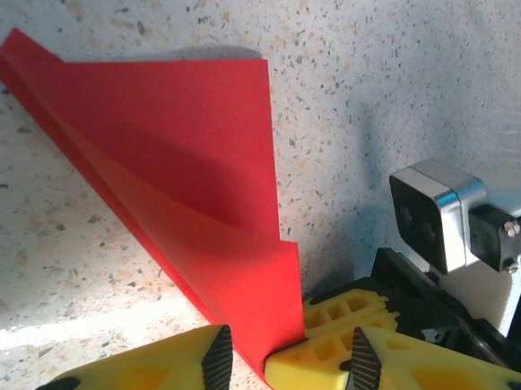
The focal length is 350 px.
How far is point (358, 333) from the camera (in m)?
0.086
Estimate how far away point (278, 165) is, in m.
0.156
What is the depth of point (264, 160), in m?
0.143
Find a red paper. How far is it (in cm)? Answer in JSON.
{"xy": [170, 138], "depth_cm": 11.3}
